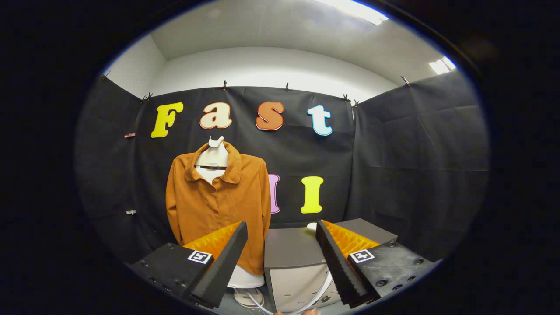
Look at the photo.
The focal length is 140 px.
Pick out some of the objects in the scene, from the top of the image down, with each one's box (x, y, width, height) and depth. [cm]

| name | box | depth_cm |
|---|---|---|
| black curtain | [133, 87, 221, 161] | 98.3 |
| yellow letter | [200, 102, 32, 27] | 85.5 |
| brown shirt | [166, 141, 105, 134] | 44.4 |
| pink letter | [268, 174, 12, 40] | 94.4 |
| yellow letter | [301, 176, 22, 38] | 99.9 |

